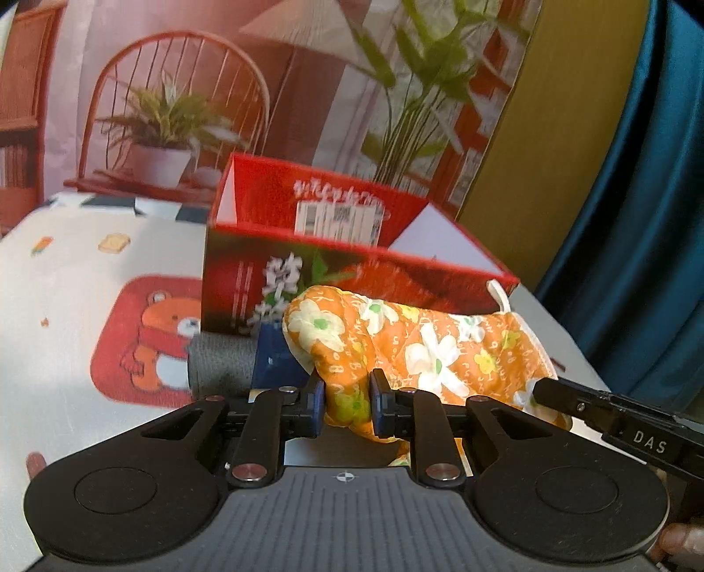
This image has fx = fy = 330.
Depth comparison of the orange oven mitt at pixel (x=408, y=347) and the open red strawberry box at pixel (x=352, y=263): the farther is the open red strawberry box.
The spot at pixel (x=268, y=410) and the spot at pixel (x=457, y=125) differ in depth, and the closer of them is the spot at pixel (x=268, y=410).
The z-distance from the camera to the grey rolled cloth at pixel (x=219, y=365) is twenty-two centimetres.
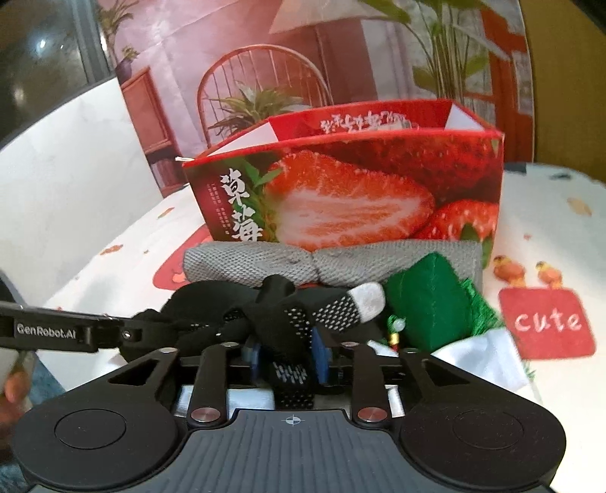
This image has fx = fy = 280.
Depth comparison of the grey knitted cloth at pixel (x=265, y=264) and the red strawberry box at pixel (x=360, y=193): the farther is the grey knitted cloth.
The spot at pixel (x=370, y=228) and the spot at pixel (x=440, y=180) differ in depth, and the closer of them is the spot at pixel (x=440, y=180).
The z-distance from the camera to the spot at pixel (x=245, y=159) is twenty-four centimetres.
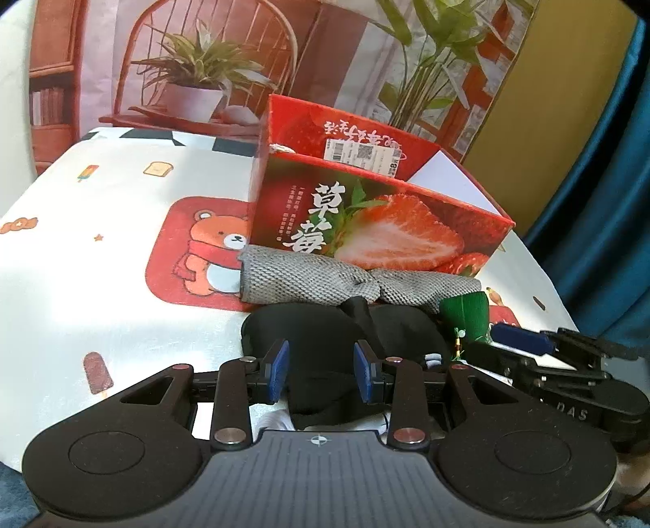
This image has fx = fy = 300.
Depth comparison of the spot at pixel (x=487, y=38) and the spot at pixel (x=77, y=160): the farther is the spot at pixel (x=487, y=38).
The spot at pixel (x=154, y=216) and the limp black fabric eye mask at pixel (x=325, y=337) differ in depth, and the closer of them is the limp black fabric eye mask at pixel (x=325, y=337).
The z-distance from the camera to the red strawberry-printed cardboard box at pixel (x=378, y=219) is twenty-nine centimetres.
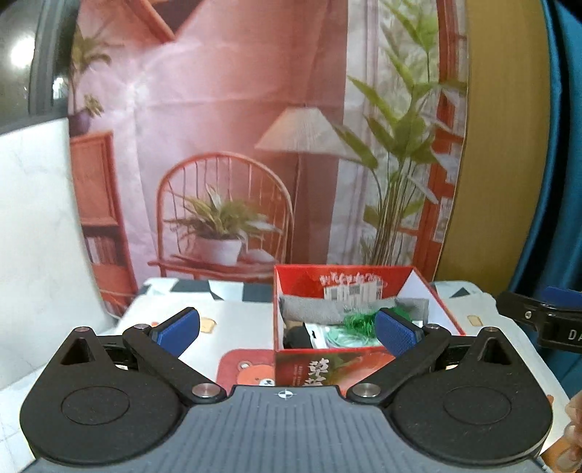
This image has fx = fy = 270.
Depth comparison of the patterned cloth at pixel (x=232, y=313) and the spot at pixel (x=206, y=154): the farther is the spot at pixel (x=206, y=154).
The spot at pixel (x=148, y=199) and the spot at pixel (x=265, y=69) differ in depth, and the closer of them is the spot at pixel (x=265, y=69).
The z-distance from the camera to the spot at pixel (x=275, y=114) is sixty-three centimetres.
